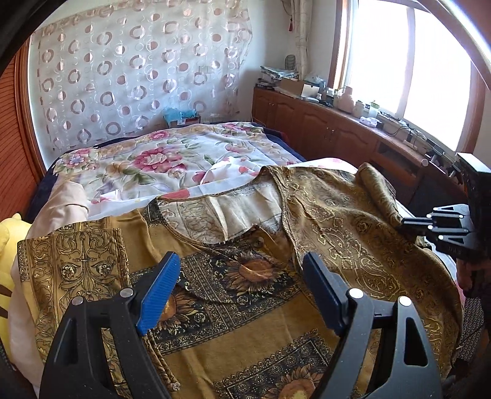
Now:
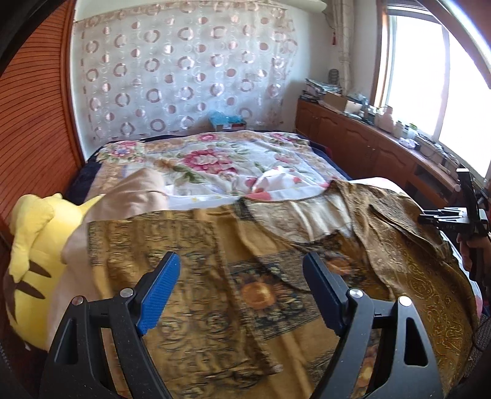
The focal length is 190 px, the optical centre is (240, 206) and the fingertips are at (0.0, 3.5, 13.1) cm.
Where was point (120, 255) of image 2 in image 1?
[41, 270]
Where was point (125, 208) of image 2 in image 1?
[49, 224]
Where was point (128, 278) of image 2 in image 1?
[45, 291]
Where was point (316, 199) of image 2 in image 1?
[241, 191]
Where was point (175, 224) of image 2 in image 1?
[84, 235]
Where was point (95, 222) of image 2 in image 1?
[22, 241]
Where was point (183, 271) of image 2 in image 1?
[92, 282]
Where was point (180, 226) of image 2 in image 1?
[89, 237]
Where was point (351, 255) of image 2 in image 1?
[276, 254]
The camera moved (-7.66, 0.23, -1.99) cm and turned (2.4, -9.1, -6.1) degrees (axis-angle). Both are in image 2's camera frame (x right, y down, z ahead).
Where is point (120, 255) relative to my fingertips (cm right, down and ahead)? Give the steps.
Match in image 1: (41, 270)
Lens distortion: too large to triangulate
Depth by eye ≈ 15.1 cm
Right of the camera ≈ -11.6 cm
Down from the camera ≈ 4.7 cm
From the fingertips = (right, down, depth) - fingertips = (-11.6, 4.7, 15.1) - (0.0, 3.5, 13.1) = (-11.6, 1.2, 2.0) cm
Between the fingers? no
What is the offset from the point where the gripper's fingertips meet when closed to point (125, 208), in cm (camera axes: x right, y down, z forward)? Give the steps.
Match in image 1: (49, 224)
Lens distortion: too large to triangulate
Depth by eye ≈ 19.7 cm
Right of the camera ≈ -13.9 cm
Down from the camera ≈ 0.2 cm
From the fingertips = (right, down, depth) - fingertips = (-13.9, 0.2, 19.7) - (0.0, 3.5, 13.1) = (-13.9, -3.3, 6.6) cm
Between the fingers? no
